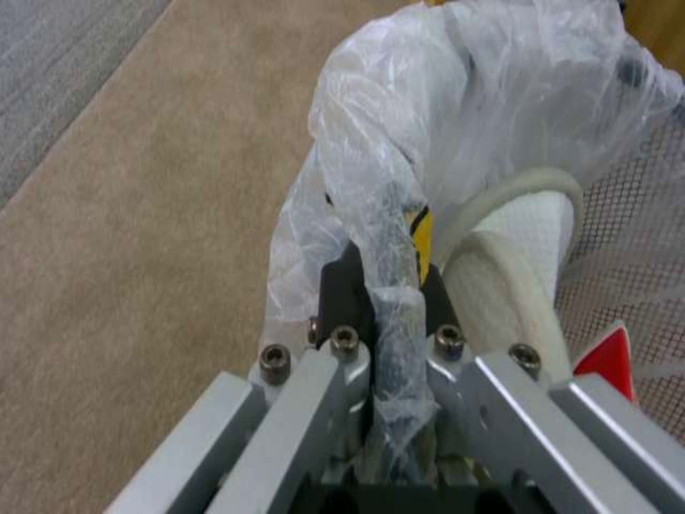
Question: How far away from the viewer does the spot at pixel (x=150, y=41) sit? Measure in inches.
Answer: 25.9 in

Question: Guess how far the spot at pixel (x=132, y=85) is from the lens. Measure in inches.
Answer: 23.1 in

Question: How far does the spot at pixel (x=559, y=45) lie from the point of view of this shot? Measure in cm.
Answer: 12.9 cm

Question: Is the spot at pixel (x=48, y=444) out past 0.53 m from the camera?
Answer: Nope

